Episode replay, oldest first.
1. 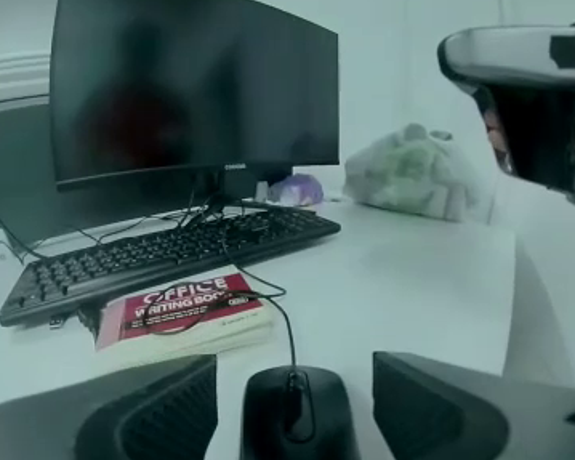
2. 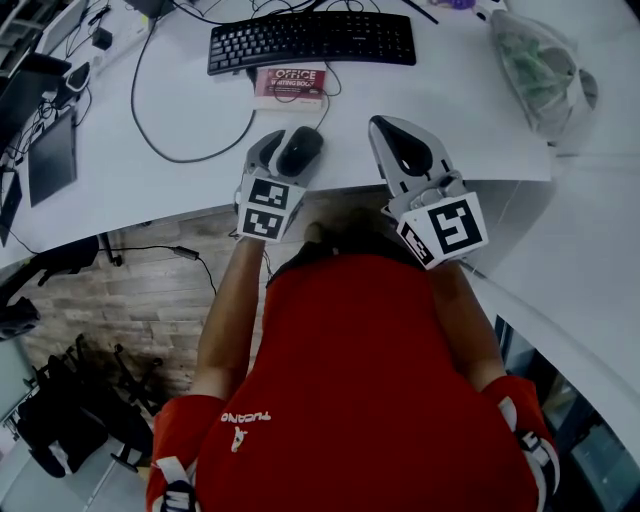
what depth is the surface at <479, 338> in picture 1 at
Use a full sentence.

Relative to the camera, the surface at <479, 338> in picture 1 sits at a depth of 16.6 cm.

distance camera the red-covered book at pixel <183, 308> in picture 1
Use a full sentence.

Relative to the camera, the red-covered book at pixel <183, 308> in picture 1 sits at a depth of 19.7 cm.

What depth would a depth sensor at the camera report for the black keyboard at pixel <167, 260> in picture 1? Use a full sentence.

The range from the camera to the black keyboard at pixel <167, 260> in picture 1 is 25.4 cm.

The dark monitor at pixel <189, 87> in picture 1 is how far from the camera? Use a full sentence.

The depth of the dark monitor at pixel <189, 87> in picture 1 is 37.1 cm.

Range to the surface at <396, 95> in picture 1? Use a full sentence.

From the look of it, the surface at <396, 95> in picture 1 is 66.1 cm from the camera.

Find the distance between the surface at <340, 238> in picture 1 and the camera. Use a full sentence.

The depth of the surface at <340, 238> in picture 1 is 41.2 cm.

